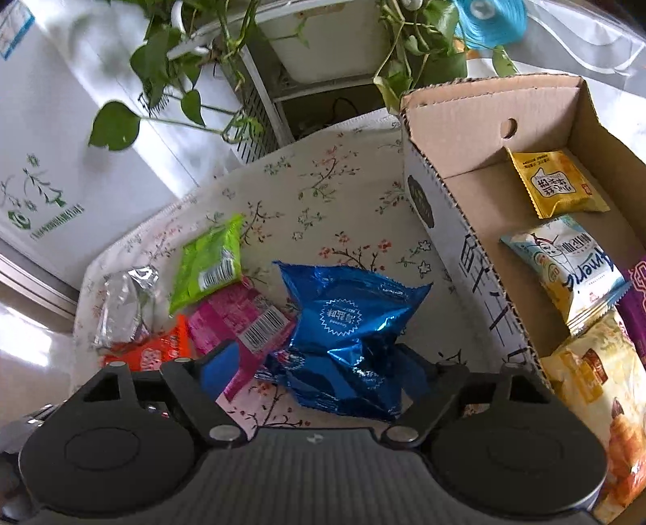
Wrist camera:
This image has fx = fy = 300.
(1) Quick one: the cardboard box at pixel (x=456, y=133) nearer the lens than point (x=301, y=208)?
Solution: yes
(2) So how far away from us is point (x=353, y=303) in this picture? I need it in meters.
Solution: ~0.149 meters
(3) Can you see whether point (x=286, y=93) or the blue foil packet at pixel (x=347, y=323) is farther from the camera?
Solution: point (x=286, y=93)
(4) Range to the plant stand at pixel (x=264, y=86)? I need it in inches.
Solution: ~17.4 inches
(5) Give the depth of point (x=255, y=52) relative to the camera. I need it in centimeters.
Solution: ~39.1 centimeters
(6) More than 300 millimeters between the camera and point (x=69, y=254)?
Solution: yes
